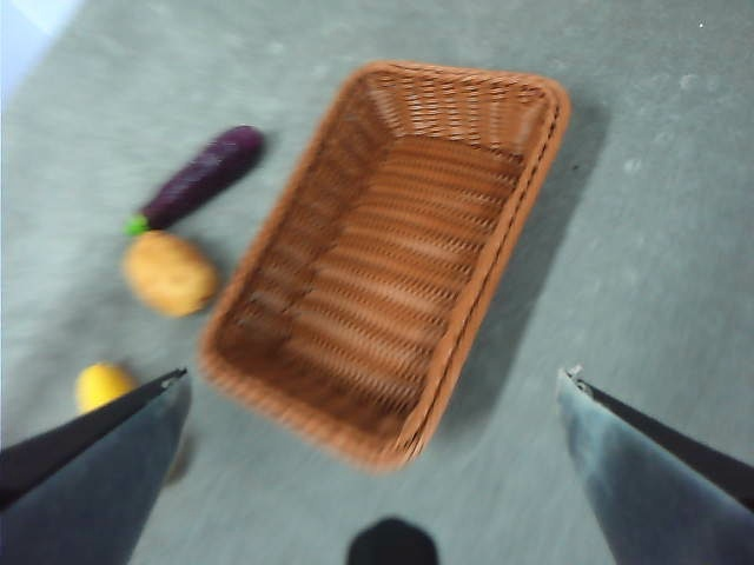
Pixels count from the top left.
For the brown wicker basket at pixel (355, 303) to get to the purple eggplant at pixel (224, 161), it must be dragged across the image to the left.
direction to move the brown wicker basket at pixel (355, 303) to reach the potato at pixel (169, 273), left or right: left
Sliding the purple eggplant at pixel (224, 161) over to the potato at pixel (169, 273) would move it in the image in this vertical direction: down.
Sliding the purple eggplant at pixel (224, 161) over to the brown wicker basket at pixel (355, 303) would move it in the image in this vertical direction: down.
